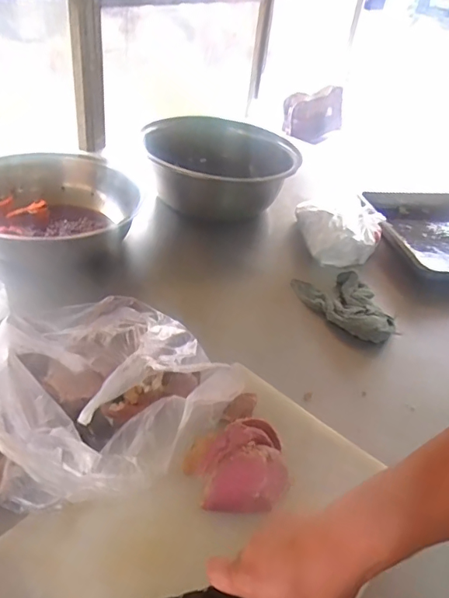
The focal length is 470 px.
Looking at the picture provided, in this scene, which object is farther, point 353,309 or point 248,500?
point 353,309

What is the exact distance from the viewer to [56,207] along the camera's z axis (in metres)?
1.124

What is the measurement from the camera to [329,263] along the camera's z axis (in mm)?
1068

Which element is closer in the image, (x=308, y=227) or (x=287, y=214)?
(x=308, y=227)

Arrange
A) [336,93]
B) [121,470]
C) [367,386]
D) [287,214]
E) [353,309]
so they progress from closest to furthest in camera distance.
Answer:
[121,470] → [367,386] → [353,309] → [287,214] → [336,93]

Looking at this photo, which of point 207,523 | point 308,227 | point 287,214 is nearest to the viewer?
point 207,523

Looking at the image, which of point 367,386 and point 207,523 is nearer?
point 207,523

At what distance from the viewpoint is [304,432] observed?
2.185ft

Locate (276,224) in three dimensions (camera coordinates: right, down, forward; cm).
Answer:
(13.8, -19.5, 124.7)

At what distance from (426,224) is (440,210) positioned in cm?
5.6

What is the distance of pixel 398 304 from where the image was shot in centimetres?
109.5

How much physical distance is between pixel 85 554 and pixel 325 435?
0.351 metres

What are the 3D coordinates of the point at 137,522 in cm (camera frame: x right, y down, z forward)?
(-10.1, 25.7, 54.7)

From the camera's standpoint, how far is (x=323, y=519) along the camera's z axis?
36.3 cm

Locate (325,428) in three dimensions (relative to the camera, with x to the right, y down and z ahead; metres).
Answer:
(0.148, 0.189, 0.695)

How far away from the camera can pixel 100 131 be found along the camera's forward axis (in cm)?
143.0

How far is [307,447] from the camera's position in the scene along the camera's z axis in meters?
0.644

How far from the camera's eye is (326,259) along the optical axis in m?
1.065

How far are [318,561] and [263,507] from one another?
0.723ft

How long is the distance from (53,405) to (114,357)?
0.088 metres

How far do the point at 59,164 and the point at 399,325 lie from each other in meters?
0.808

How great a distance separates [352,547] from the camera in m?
0.349

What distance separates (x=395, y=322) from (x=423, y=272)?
0.193 meters
